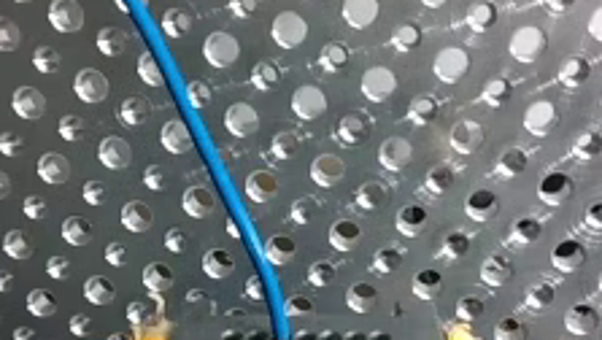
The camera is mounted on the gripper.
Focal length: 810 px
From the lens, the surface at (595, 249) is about 9 in away.
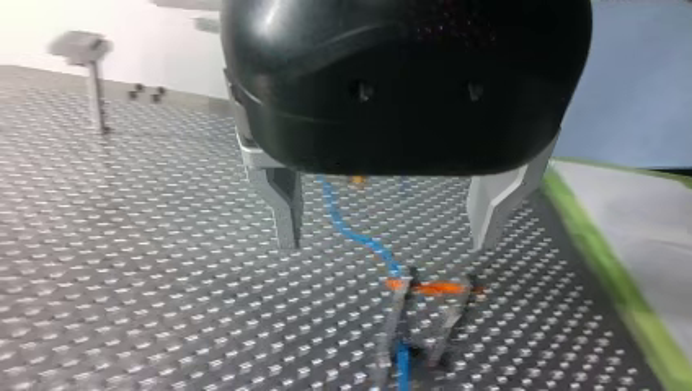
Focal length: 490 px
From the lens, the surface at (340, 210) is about 21 in away.
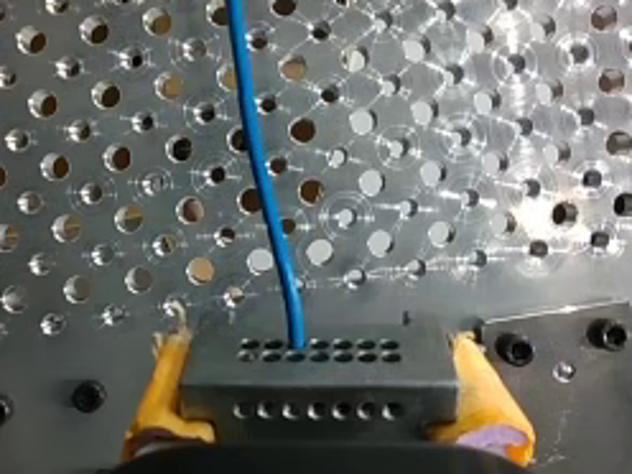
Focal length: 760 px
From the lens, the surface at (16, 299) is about 10 in away.
